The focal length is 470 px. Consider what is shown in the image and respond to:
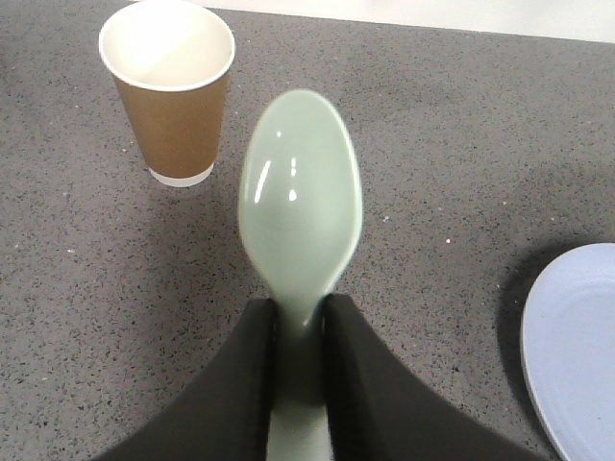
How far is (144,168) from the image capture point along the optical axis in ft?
1.39

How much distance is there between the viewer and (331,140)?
0.419ft

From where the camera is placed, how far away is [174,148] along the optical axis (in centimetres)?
36.0

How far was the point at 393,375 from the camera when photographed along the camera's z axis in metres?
0.08

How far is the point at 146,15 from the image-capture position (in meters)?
0.34

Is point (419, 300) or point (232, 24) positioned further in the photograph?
point (232, 24)

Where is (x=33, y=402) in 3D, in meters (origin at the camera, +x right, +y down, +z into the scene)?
(-0.170, 0.127, 0.315)

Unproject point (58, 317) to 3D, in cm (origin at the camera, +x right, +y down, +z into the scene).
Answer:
(-16.9, 7.8, 34.6)

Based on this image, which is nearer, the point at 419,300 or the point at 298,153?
the point at 298,153

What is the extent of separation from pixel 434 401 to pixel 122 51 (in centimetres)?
32.8

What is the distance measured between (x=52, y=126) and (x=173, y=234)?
158 mm

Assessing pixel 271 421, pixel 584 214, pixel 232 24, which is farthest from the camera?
pixel 232 24

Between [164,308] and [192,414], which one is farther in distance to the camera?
[164,308]

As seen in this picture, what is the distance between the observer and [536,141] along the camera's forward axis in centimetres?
50.8

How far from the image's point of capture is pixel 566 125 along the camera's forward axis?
0.53 metres

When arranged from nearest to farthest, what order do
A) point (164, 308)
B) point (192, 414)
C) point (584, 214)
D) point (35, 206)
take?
1. point (192, 414)
2. point (164, 308)
3. point (35, 206)
4. point (584, 214)

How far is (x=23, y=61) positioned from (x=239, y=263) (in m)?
0.30

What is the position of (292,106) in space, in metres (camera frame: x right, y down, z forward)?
(0.000, -0.028, 0.129)

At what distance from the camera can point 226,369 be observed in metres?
0.08

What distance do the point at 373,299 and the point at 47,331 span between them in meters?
0.24

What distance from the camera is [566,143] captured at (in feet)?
1.68

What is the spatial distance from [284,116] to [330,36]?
1.516ft

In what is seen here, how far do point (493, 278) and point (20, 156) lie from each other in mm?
421
